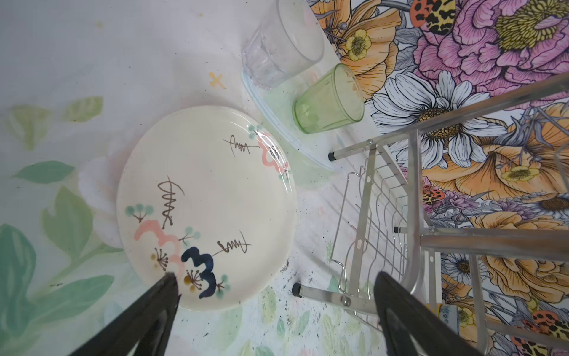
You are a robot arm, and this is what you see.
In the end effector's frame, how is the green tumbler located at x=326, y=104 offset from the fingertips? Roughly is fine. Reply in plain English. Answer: It's 7 cm to the right, 4 cm up and 23 cm forward in the gripper's frame.
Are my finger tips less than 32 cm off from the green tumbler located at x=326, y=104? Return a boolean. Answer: true
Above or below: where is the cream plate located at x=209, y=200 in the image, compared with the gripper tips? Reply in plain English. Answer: The cream plate located at x=209, y=200 appears above the gripper tips in the image.
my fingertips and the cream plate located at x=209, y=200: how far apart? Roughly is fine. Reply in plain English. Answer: Around 14 cm, I'd say.
